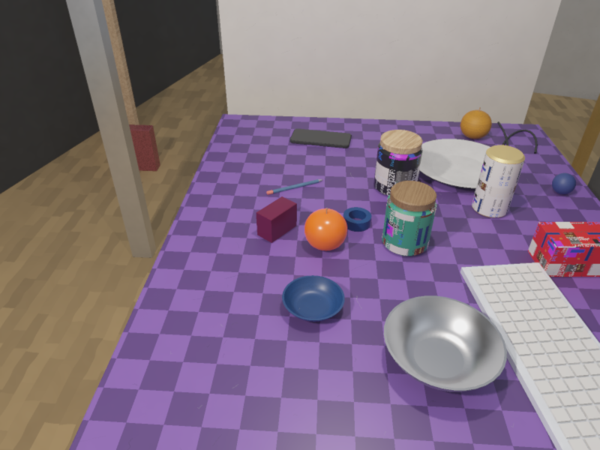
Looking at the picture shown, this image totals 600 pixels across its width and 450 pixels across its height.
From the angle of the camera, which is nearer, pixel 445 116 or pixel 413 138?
pixel 413 138

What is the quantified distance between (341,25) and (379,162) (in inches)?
19.49

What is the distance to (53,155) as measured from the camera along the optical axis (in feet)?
9.76

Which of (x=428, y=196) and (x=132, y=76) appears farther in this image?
(x=132, y=76)

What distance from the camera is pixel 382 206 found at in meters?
0.93

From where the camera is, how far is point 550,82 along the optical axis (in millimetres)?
3881

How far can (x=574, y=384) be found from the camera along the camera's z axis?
0.59 meters

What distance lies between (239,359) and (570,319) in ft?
1.53

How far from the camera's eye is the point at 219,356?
25.25 inches

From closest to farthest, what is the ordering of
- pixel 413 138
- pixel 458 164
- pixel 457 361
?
pixel 457 361 → pixel 413 138 → pixel 458 164

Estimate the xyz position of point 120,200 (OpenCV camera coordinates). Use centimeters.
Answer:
(-76.8, -10.4, 205.5)

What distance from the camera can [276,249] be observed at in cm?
82.3

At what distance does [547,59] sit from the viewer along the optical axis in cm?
379.4

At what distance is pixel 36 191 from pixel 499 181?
2598 millimetres

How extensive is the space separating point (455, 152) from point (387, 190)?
25.5 cm

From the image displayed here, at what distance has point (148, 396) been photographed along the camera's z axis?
1.943 ft

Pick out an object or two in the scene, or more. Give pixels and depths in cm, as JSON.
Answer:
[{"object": "block", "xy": [276, 219], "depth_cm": 81.6}, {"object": "plate", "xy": [453, 161], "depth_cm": 106.7}]

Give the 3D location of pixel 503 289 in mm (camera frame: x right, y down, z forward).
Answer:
(307, 97, 725)
